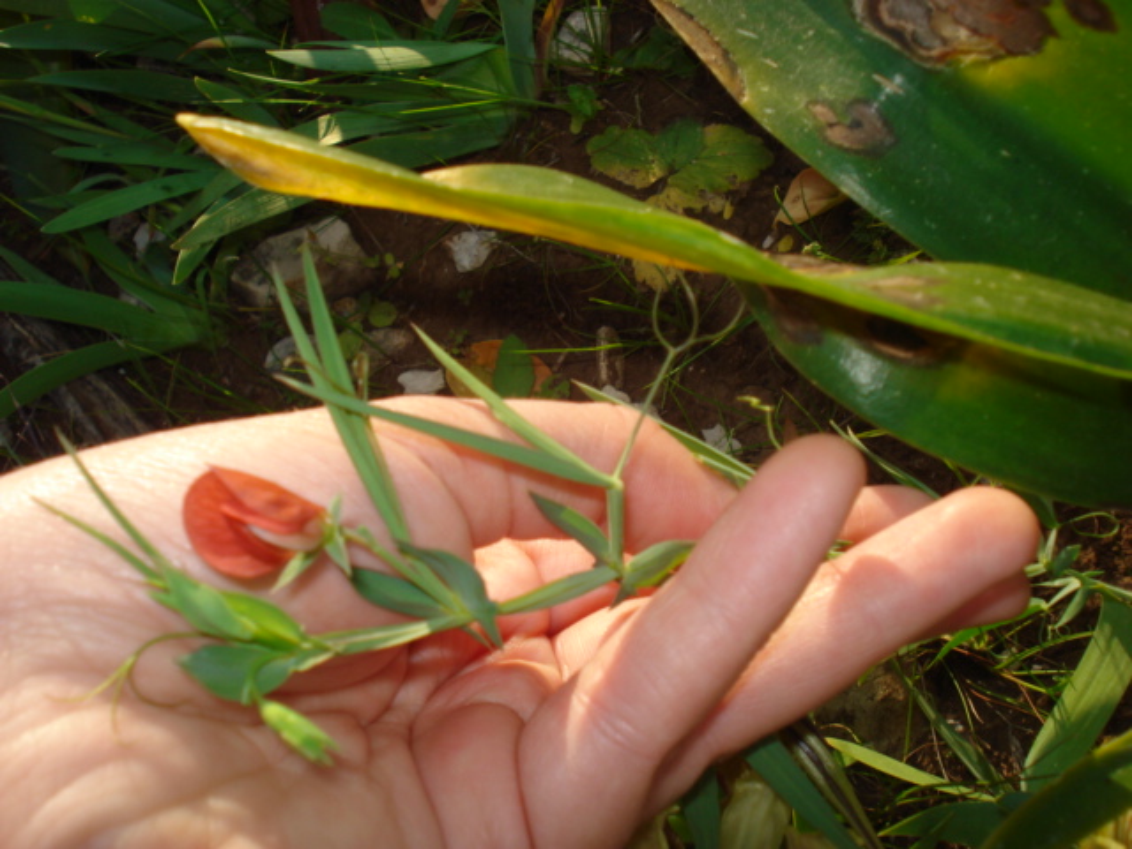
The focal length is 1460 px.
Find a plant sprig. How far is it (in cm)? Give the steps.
Location: (418, 573)
Endpoints: (131, 658), (694, 340)
Apparent size = sqrt((694 - 131)^2 + (658 - 340)^2) = 647 px
Actual size: about 8.4 cm
Depth = focal length * actual size / apparent size = 1460 * 8.4 / 647 = 19.0 cm
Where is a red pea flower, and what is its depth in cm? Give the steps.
Location: (246, 522)
Endpoints: (183, 510), (321, 538)
Apparent size = sqrt((321 - 183)^2 + (538 - 510)^2) = 141 px
Actual size: about 1.8 cm
Depth = focal length * actual size / apparent size = 1460 * 1.8 / 141 = 18.6 cm
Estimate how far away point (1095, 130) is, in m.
0.20
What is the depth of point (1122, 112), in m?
0.20
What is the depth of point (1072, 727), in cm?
25.1
